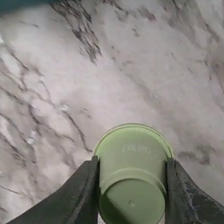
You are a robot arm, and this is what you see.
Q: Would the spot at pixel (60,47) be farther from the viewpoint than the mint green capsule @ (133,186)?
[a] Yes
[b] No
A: [a] Yes
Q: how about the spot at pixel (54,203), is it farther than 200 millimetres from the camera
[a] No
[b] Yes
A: [a] No
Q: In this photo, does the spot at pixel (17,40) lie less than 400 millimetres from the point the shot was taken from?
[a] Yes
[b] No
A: [a] Yes
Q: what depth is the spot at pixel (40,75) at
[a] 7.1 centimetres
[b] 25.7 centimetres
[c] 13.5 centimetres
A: [b] 25.7 centimetres
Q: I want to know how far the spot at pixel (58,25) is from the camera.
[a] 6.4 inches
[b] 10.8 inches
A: [b] 10.8 inches
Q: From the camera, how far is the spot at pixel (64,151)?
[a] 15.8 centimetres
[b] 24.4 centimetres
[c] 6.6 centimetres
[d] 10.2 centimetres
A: [b] 24.4 centimetres
